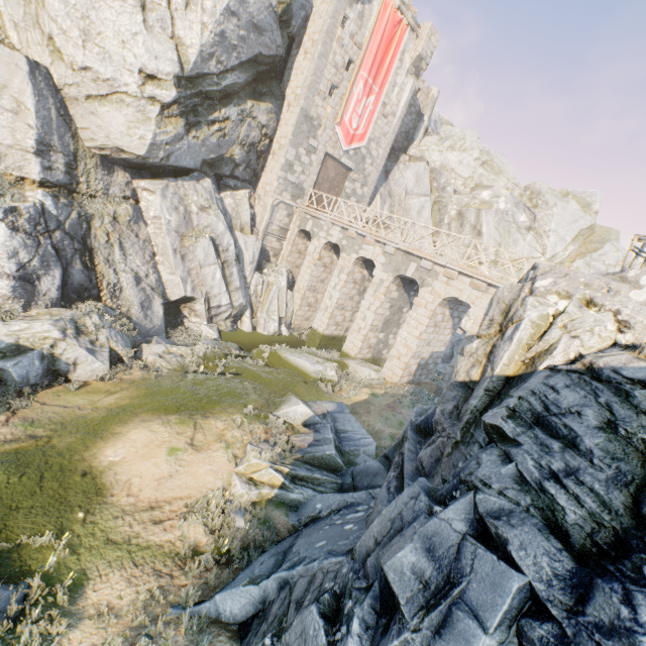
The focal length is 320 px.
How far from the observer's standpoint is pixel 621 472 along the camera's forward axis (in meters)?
2.93

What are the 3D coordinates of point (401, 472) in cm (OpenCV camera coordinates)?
(160, 307, 662)

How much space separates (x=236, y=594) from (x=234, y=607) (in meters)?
0.20

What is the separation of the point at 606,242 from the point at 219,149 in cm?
3551

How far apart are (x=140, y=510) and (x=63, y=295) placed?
31.1 feet

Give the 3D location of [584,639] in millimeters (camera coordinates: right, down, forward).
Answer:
(1864, 2252, 2299)

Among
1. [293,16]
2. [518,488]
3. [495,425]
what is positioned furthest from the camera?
[293,16]

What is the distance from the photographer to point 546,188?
3281 cm

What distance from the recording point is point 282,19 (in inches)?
739

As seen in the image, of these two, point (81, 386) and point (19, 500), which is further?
point (81, 386)

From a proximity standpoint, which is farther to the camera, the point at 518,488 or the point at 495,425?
the point at 495,425

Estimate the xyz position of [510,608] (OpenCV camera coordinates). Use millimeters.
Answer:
(1557, 2371, 2686)

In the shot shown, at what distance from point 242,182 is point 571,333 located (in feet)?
70.6

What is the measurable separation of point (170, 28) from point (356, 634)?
20687mm

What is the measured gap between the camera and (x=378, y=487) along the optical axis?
7969mm

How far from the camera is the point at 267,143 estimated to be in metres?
21.2

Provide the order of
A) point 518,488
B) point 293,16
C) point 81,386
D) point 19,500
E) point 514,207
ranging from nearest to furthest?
point 518,488
point 19,500
point 81,386
point 293,16
point 514,207

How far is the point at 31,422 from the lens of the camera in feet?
28.9

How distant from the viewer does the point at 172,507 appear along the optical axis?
7383 millimetres

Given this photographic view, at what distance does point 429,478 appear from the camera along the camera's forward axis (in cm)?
552

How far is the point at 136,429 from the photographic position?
900cm

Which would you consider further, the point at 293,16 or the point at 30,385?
the point at 293,16

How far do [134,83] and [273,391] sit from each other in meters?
14.7
